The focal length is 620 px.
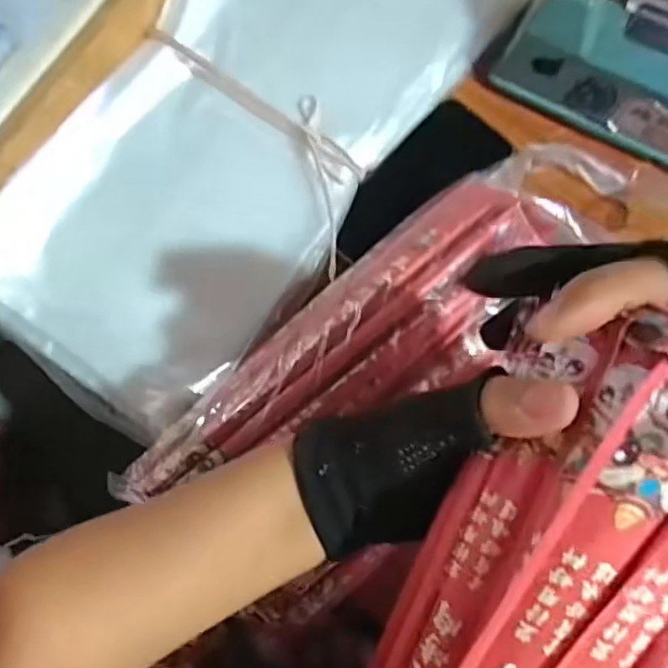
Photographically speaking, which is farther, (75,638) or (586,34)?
(586,34)

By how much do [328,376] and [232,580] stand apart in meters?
0.153

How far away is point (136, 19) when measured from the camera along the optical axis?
0.482m

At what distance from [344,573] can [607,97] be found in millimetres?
376

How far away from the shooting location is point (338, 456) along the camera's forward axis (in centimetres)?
28.0

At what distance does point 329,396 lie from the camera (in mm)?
396

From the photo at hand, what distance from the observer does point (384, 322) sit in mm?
409

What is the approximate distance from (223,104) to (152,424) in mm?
251

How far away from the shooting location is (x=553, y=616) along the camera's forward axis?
218mm

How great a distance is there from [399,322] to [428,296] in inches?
0.95

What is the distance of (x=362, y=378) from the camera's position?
0.403m

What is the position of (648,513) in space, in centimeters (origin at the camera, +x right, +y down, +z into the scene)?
(9.5, 5.9, 20.8)

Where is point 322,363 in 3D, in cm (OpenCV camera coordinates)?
(-1.3, 2.2, 40.1)

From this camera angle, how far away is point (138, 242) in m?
0.463

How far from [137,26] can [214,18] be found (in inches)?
2.33

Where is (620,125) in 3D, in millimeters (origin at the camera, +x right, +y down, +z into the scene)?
(194, -142, 505)

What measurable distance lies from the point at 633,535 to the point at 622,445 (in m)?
0.030

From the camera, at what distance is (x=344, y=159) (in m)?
0.475

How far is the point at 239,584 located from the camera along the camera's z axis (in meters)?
0.282
